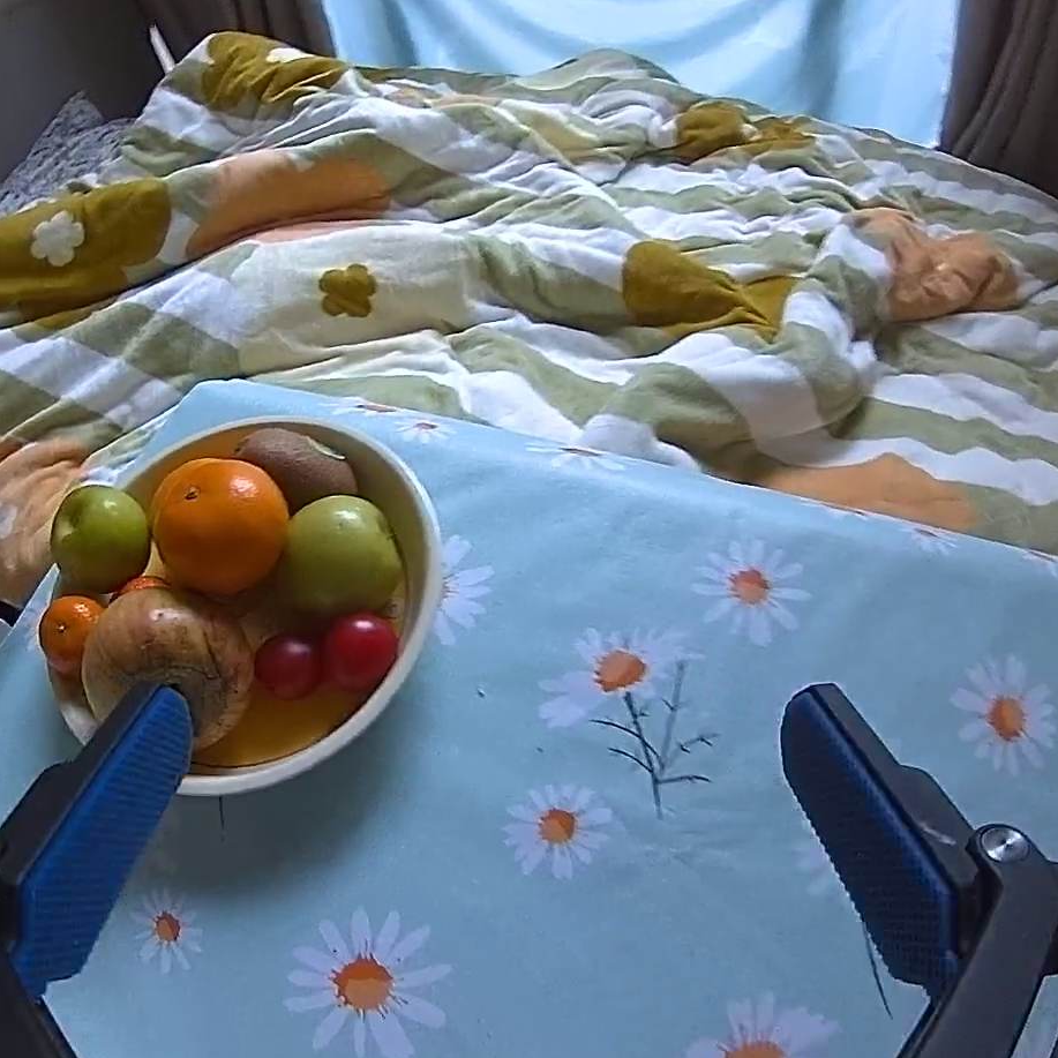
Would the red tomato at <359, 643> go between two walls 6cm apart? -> Yes
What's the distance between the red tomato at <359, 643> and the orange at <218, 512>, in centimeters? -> About 7.7cm
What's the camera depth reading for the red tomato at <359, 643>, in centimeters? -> About 28.1cm
